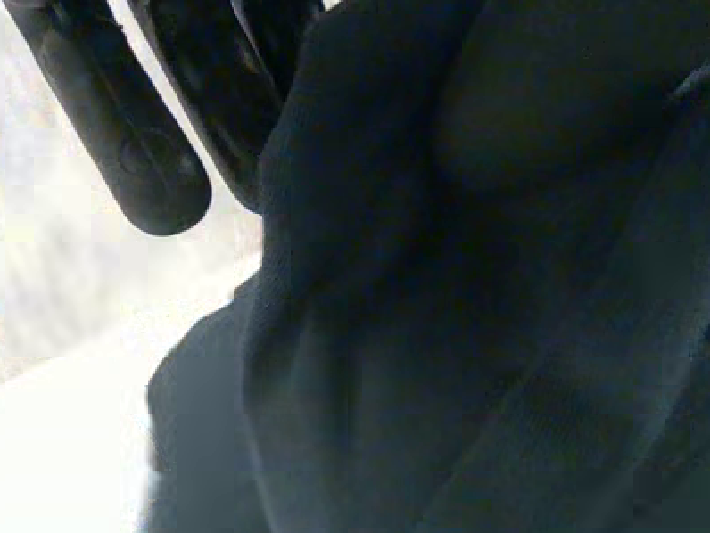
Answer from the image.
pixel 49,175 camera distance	57 centimeters
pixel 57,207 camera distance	58 centimeters
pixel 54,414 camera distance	53 centimeters
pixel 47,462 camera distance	47 centimeters
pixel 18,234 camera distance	57 centimeters
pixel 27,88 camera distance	55 centimeters
